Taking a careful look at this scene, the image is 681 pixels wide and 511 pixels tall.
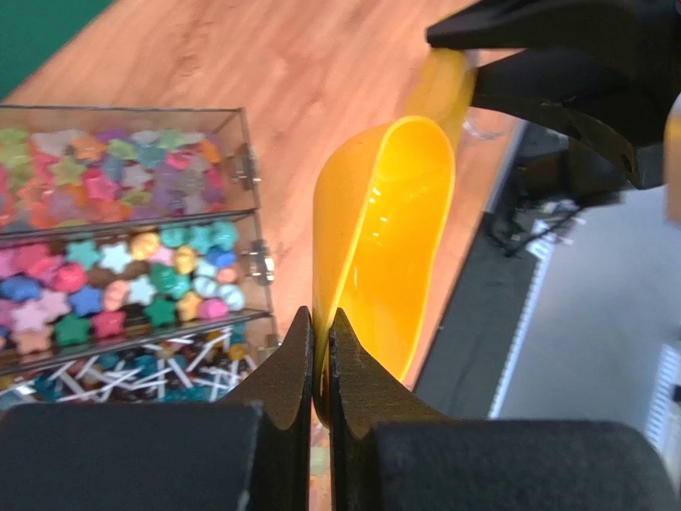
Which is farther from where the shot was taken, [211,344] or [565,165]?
[565,165]

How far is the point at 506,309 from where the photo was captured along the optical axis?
578 millimetres

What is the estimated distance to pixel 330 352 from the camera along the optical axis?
0.11 m

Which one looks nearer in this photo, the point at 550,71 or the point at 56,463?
the point at 56,463

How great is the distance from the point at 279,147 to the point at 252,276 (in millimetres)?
136

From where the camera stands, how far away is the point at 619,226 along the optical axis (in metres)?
0.73

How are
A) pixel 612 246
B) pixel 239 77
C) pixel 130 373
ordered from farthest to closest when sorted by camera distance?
pixel 612 246 > pixel 239 77 > pixel 130 373

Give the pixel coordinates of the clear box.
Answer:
(245, 149)

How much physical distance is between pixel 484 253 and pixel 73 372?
44.9 cm

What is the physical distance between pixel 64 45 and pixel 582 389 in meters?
0.72

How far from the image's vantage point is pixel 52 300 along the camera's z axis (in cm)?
31.4

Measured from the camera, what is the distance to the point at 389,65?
514mm

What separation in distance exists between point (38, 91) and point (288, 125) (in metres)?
0.21

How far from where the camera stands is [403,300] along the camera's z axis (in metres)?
0.19

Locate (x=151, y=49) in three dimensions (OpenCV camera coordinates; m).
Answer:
(-0.159, -0.173, 0.380)

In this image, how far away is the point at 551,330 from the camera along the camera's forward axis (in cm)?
62.0

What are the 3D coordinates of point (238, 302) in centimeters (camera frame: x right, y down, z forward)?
(-8.3, 3.8, 37.0)

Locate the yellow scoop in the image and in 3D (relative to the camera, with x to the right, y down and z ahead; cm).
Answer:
(388,223), at (2.0, -1.4, 20.0)

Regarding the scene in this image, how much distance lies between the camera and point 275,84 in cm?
43.8
